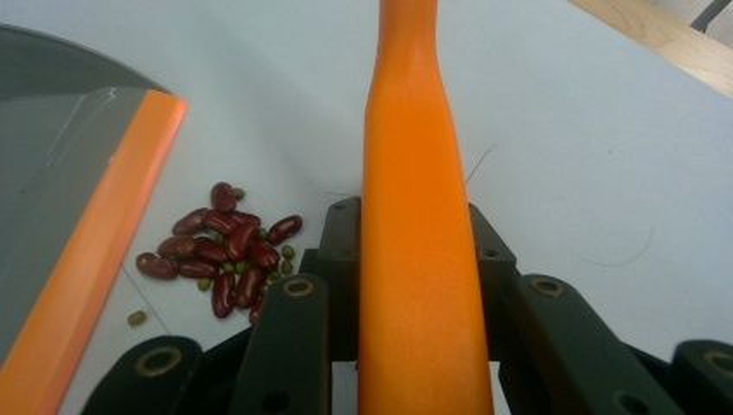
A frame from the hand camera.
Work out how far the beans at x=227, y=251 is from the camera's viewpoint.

5.3 inches.

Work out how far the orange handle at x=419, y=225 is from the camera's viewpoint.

3.1 inches.

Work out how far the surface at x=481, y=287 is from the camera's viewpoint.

3.1 inches.

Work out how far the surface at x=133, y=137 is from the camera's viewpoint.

6.2 inches.

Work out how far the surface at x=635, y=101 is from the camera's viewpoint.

8.3 inches.

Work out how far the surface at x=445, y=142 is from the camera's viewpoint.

3.5 inches.

